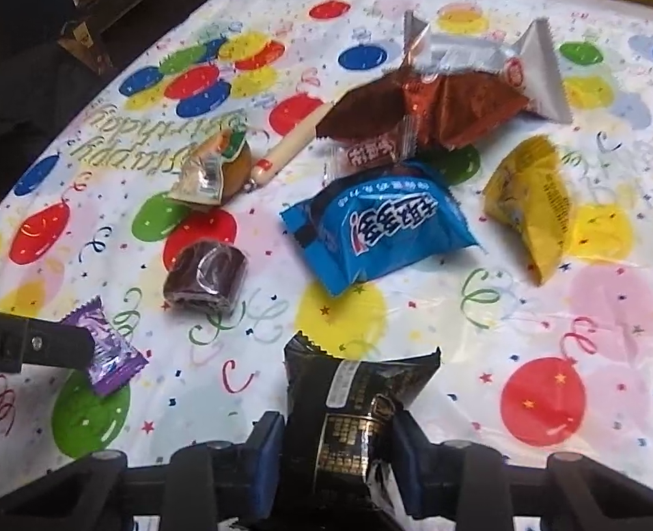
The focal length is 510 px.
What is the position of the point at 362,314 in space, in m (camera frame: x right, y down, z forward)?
(0.016, 0.022, 0.227)

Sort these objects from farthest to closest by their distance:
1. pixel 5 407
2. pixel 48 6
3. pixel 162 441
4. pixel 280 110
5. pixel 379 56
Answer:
pixel 48 6, pixel 379 56, pixel 280 110, pixel 5 407, pixel 162 441

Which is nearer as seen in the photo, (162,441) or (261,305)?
(162,441)

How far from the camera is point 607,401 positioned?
0.182m

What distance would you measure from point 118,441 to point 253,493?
143 millimetres

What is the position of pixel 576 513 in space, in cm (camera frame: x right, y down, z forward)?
(3.8, 3.7, 6.4)

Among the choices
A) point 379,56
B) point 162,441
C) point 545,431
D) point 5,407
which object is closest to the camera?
point 545,431

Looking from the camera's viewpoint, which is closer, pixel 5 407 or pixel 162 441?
pixel 162 441

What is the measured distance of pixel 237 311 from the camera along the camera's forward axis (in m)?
0.239

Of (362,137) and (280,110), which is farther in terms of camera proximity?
(280,110)

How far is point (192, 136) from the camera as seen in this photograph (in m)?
0.337

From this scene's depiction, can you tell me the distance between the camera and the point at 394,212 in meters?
0.220

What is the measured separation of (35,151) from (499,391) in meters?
0.515

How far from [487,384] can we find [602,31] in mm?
369

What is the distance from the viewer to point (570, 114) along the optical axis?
29.1cm

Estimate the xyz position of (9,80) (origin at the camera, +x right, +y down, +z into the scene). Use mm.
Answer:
(-358, -216, 470)

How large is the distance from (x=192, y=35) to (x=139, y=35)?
7.348ft

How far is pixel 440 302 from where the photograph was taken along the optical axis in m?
0.224

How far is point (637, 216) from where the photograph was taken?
0.240 m

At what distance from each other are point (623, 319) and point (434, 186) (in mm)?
109

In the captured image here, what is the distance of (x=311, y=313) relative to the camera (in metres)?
0.232

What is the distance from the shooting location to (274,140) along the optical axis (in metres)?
0.316

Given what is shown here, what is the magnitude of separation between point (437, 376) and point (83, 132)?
0.334 m
